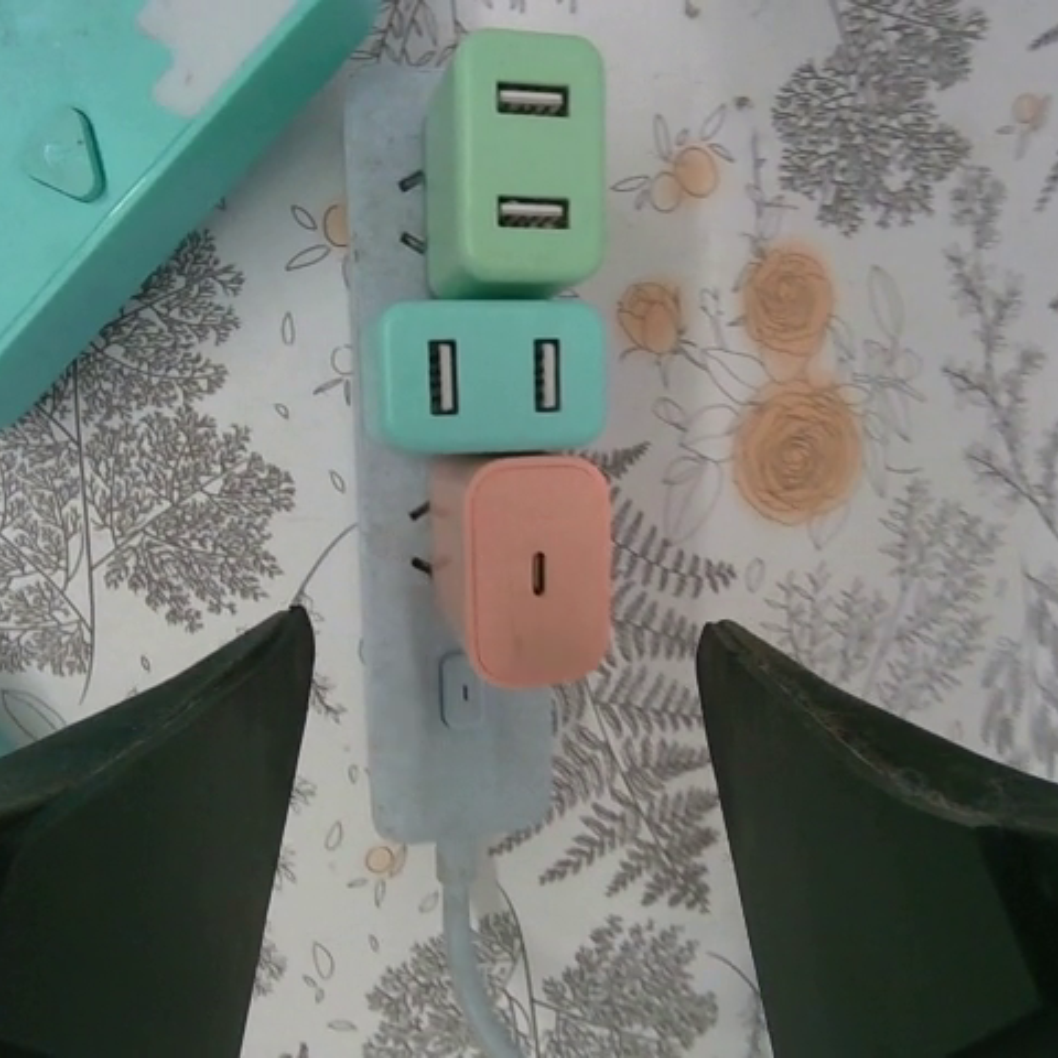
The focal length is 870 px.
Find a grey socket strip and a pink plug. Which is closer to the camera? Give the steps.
Grey socket strip: at (400, 750), depth ≈ 20.0 cm
Pink plug: at (532, 569), depth ≈ 15.6 cm
Comparison: 15.6 < 20.0
Answer: pink plug
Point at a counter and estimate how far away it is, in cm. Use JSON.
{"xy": [951, 331], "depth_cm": 24.8}
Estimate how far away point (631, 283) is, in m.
0.225
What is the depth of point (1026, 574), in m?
0.267
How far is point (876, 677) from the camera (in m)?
0.260
